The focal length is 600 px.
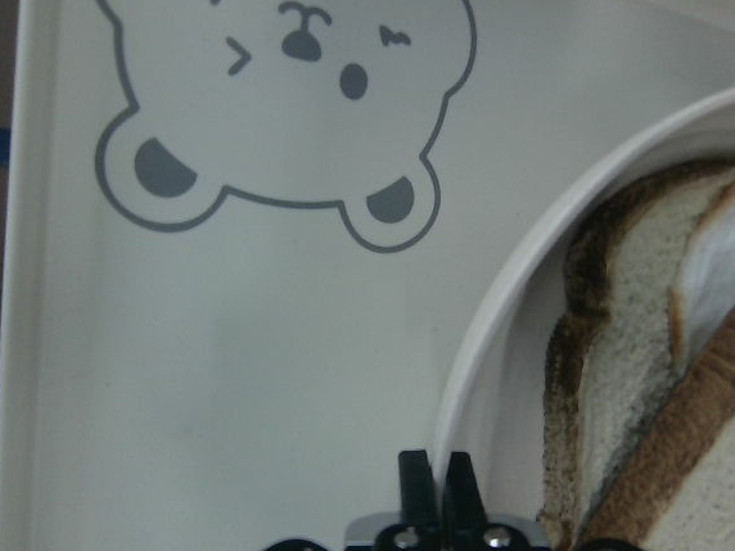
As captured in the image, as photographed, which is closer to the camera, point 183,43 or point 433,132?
point 183,43

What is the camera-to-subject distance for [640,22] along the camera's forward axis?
0.223 meters

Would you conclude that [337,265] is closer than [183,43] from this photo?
No

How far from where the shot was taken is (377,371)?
0.207 meters

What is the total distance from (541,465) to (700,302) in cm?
6.9

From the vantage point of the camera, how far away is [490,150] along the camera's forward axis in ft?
0.684

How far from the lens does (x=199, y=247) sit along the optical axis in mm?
180

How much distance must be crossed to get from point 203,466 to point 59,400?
0.155 ft

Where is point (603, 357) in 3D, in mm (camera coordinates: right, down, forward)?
(68, 24, 170)

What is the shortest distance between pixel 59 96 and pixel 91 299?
0.056 meters

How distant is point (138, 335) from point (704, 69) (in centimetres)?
23.5

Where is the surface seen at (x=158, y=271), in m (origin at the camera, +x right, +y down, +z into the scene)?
(-0.061, -0.001, 0.177)

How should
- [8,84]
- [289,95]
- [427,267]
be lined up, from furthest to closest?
[427,267], [289,95], [8,84]

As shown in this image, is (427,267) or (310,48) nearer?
(310,48)

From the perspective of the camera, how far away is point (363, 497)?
8.38 inches

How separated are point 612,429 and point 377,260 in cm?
8.9

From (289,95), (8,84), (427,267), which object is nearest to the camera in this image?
(8,84)

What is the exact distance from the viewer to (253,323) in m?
0.189

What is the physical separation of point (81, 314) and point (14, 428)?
0.036 m

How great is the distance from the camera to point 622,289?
0.168 metres

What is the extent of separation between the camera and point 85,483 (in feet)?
0.587

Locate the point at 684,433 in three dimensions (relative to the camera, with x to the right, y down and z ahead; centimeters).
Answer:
(9.1, 4.5, 16.8)

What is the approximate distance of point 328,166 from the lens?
19.0 centimetres
